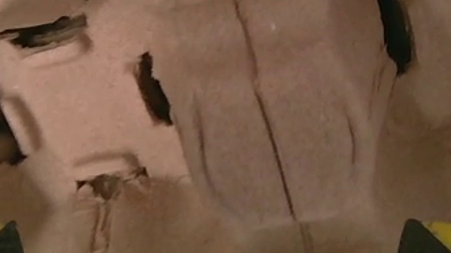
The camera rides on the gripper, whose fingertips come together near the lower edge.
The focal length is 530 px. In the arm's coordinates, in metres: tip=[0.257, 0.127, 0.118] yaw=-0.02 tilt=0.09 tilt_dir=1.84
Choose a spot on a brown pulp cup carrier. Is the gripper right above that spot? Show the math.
Brown pulp cup carrier: pixel (209, 110)
Spot straight below the gripper: (210, 211)
Error right in the image ≈ 0.001 m
Error up in the image ≈ 0.022 m
Image right, in the arm's axes = (cos(yaw), sin(yaw)) = (cos(-0.02), sin(-0.02)) = (1.000, -0.020)
Image up, in the arm's axes = (-sin(yaw), cos(yaw)) = (0.020, 1.000)
Move = error right · image right + error up · image up = 0.001 · (1.000, -0.020) + 0.022 · (0.020, 1.000) = (0.001, 0.022) m
Goal = tip + move = (0.257, 0.127) + (0.001, 0.022) = (0.258, 0.149) m
Length of the move = √(0.001² + 0.022²) = 0.022 m
Lined up (within 0.02 m)? 0.022 ≥ 0.02, so no
